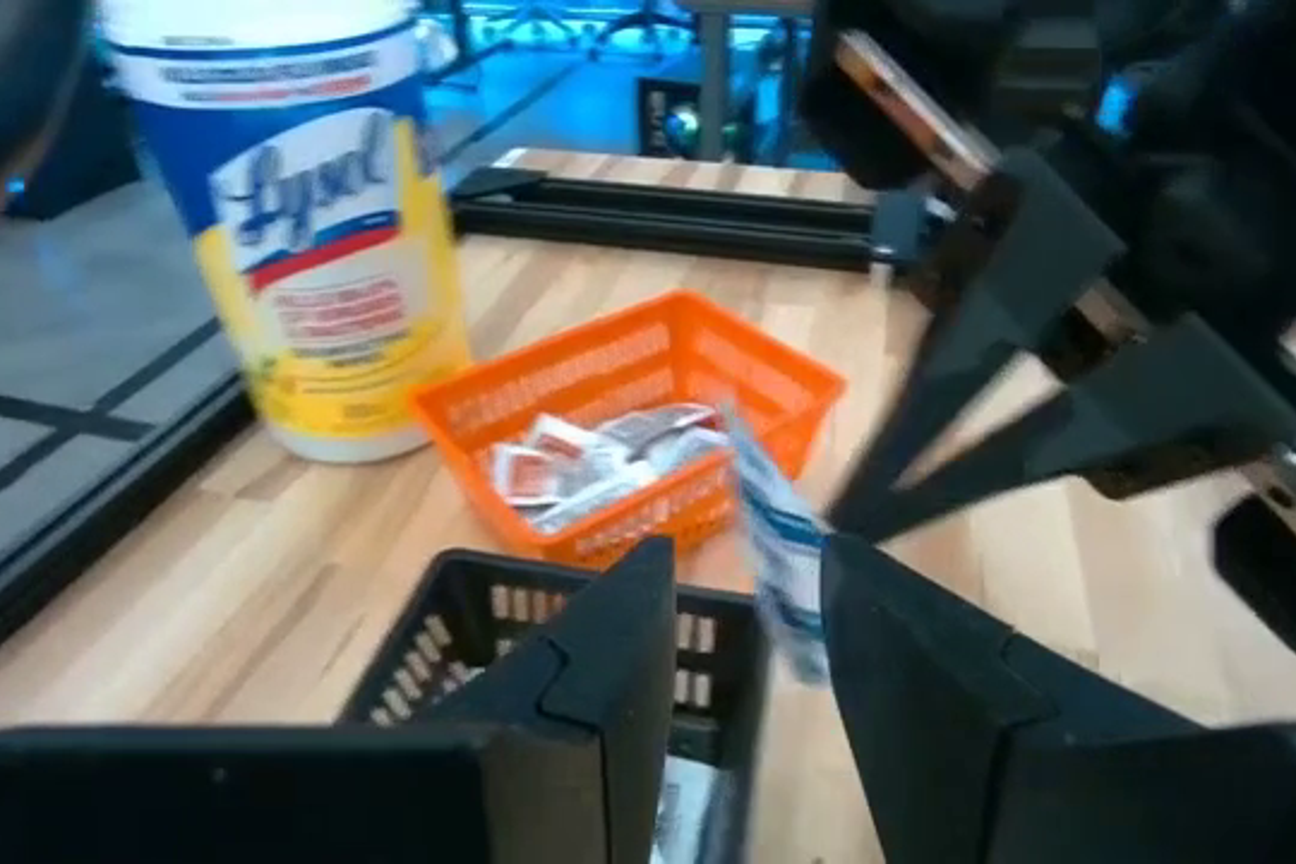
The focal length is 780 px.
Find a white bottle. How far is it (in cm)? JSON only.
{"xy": [270, 82], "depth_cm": 27.6}
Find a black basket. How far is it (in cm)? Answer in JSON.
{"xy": [488, 596], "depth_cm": 26.3}
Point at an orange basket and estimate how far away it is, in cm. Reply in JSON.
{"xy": [668, 351], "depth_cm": 40.6}
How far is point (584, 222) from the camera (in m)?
0.578
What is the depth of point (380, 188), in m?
0.316
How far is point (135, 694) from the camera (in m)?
0.282
